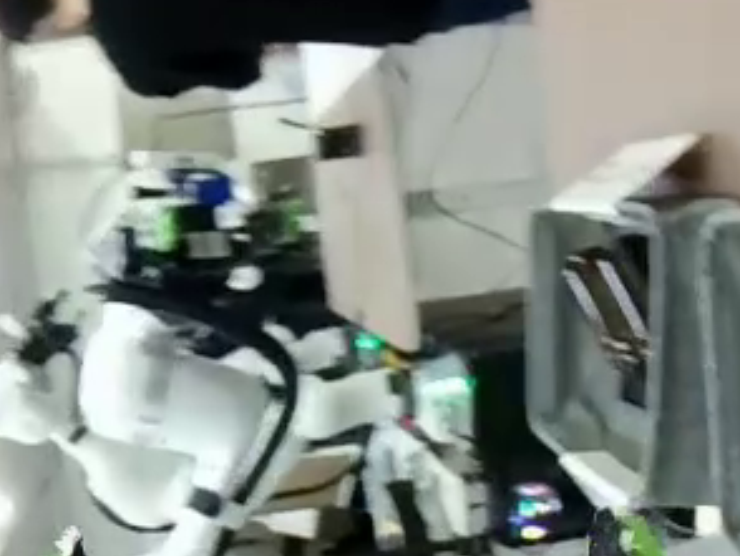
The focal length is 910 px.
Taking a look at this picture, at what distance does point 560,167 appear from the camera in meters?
0.990

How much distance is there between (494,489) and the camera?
197.0 cm

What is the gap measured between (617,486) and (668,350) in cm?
12.7

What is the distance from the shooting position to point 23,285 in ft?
17.758

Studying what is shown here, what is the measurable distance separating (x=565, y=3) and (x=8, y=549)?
4010 mm

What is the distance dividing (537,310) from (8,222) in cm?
498.7

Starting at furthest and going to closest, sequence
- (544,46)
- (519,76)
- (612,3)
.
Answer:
(519,76), (544,46), (612,3)

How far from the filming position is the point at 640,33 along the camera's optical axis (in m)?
0.762

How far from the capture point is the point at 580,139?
926 millimetres

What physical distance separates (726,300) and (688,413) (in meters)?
0.106

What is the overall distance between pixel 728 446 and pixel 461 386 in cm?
137.2

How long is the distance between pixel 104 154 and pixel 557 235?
520.3 centimetres

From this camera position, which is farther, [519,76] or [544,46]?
[519,76]

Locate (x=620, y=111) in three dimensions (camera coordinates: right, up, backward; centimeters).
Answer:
(23.4, 15.6, -82.7)

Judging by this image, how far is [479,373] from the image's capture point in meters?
1.917

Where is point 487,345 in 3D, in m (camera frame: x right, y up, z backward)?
(0.255, -0.146, -1.981)

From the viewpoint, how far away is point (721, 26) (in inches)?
25.03

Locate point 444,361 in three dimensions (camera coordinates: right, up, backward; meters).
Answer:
(0.159, -0.176, -1.945)

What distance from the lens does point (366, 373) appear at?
1.963 metres

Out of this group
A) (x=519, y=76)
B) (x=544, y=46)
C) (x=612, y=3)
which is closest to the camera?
(x=612, y=3)

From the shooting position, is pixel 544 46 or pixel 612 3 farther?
pixel 544 46

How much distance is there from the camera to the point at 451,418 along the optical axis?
1.945 metres
